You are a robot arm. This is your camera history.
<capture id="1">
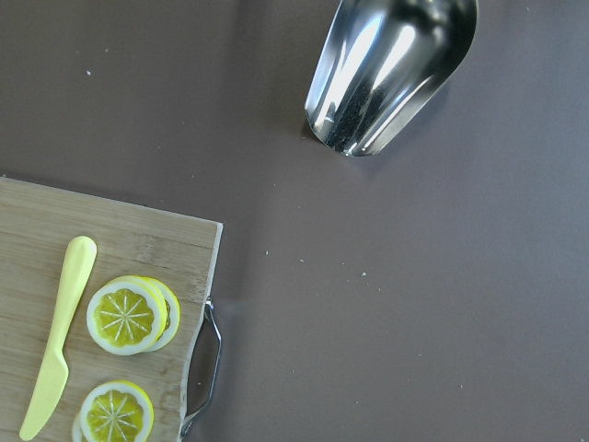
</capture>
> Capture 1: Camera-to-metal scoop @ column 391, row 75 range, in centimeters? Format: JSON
{"value_cm": 31.7}
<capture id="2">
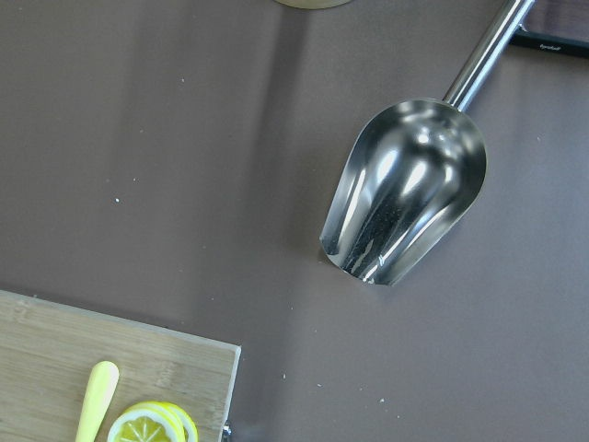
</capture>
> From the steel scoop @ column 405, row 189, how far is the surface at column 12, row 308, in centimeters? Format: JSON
{"value_cm": 33.6}
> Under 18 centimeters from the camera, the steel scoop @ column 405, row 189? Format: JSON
{"value": false}
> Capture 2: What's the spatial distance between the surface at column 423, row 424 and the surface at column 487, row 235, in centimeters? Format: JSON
{"value_cm": 15.9}
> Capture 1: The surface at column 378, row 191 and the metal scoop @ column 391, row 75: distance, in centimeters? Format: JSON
{"value_cm": 8.9}
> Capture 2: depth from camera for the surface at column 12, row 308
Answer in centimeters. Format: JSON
{"value_cm": 35.3}
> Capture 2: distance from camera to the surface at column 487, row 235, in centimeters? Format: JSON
{"value_cm": 34.1}
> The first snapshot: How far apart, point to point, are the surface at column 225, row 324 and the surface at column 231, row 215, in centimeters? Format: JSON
{"value_cm": 9.0}
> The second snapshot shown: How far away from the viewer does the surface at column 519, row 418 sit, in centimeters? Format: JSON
{"value_cm": 33.2}
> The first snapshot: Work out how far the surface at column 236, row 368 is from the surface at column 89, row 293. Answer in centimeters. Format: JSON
{"value_cm": 13.1}
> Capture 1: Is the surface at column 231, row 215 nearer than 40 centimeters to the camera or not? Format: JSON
{"value": true}
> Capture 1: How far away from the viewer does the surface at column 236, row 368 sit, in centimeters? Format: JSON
{"value_cm": 35.1}
